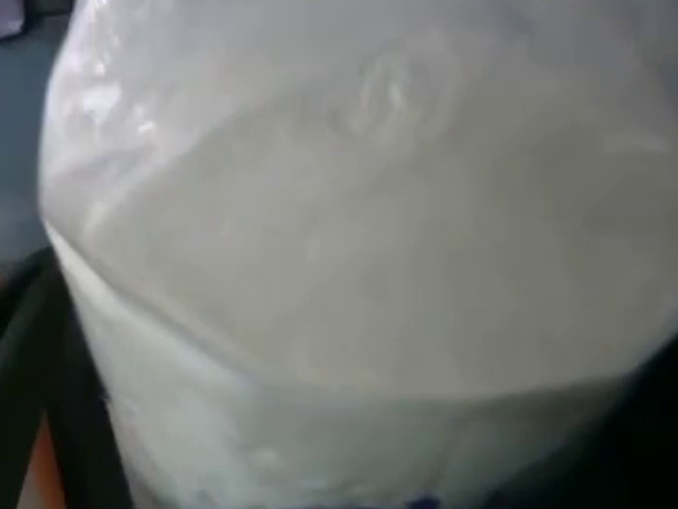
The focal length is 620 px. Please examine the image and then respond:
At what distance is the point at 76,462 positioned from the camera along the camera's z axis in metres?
0.190

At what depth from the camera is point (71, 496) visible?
0.598 ft

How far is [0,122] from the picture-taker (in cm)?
32.1

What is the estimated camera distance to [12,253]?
0.256 metres

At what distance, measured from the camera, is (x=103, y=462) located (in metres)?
0.191
